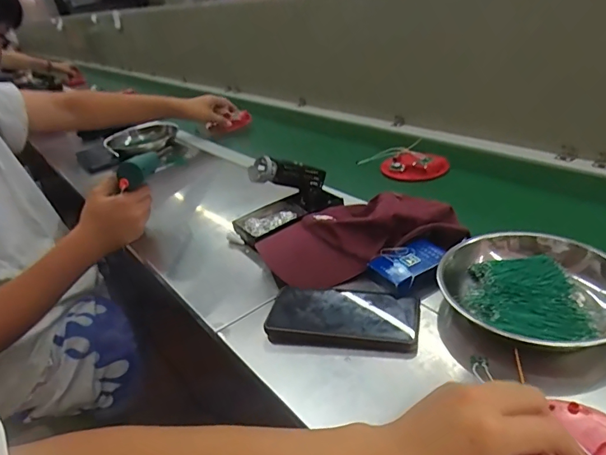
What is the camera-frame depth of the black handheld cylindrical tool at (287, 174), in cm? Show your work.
Edges: (248, 167), (325, 178)
Actual size across the line of sight ~ 11.8 cm
Size in the image = sqrt((325 - 248)**2 + (178 - 167)**2) = 78 px
Focal length ~ 450 px
Distance from the camera = focal length * actual size / size in the image = 450 * 11.8 / 78 = 68.1 cm
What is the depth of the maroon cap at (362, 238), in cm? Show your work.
Edges: (268, 267), (451, 207)
Actual size across the line of sight ~ 26.6 cm
Size in the image = sqrt((451 - 268)**2 + (267 - 207)**2) = 193 px
Distance from the camera = focal length * actual size / size in the image = 450 * 26.6 / 193 = 62.0 cm
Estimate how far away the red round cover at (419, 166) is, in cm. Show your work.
Edges: (380, 166), (449, 166)
Actual size across the line of sight ~ 13.2 cm
Size in the image = 449 - 380 = 69 px
Distance from the camera = focal length * actual size / size in the image = 450 * 13.2 / 69 = 86.1 cm
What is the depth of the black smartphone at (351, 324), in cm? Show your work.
Edges: (268, 315), (418, 325)
Actual size across the line of sight ~ 16.8 cm
Size in the image = sqrt((418 - 268)**2 + (325 - 315)**2) = 150 px
Distance from the camera = focal length * actual size / size in the image = 450 * 16.8 / 150 = 50.4 cm
